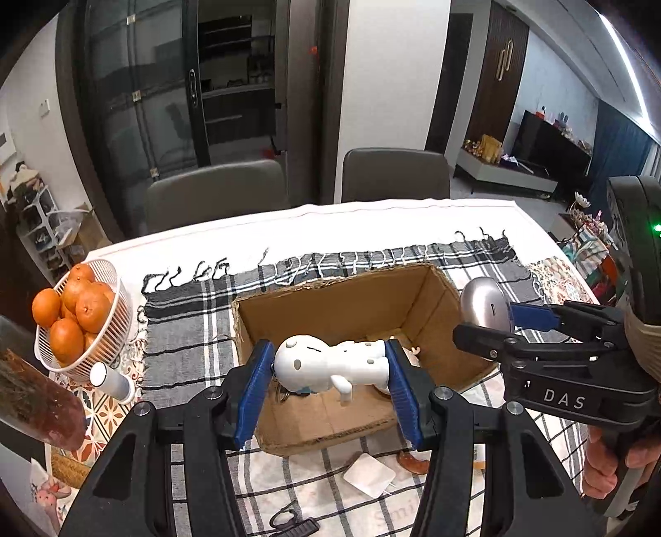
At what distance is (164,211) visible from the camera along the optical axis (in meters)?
0.518

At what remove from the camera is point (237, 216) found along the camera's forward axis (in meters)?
0.576

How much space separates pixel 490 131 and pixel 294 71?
7.699 feet

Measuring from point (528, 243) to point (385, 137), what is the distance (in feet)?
3.500

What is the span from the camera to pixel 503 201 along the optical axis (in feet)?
2.431

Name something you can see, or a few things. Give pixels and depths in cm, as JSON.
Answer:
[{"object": "open cardboard box", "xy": [355, 298], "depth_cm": 28.9}]

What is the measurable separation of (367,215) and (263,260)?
0.279 meters

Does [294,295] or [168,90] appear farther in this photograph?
[168,90]

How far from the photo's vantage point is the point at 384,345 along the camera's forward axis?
114 millimetres

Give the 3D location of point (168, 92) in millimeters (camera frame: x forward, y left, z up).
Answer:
(846, 824, 977)

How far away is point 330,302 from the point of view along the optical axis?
282 mm

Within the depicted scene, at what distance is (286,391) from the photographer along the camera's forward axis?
31.3cm

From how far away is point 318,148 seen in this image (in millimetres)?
1436

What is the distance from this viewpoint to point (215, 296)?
41.8 centimetres

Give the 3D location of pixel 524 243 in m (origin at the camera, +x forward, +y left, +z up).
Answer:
(0.591, -0.594, 0.112)

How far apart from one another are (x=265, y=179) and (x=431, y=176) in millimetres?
502

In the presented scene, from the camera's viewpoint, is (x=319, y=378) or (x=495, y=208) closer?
(x=319, y=378)

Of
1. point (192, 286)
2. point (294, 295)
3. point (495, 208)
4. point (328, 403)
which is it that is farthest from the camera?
point (495, 208)
